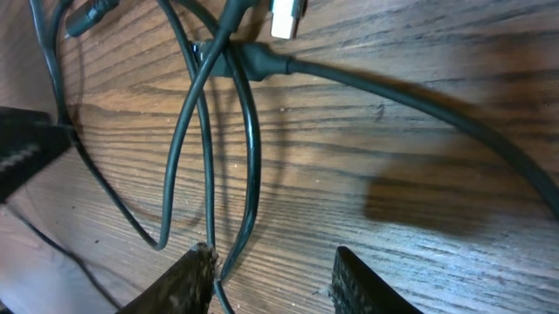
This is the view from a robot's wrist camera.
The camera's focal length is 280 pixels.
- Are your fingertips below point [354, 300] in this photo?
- no
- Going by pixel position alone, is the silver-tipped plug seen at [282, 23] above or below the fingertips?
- above
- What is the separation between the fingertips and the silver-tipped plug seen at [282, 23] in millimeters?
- 81 mm
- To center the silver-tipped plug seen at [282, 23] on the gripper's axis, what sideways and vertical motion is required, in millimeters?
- 2 mm to the right and 72 mm up
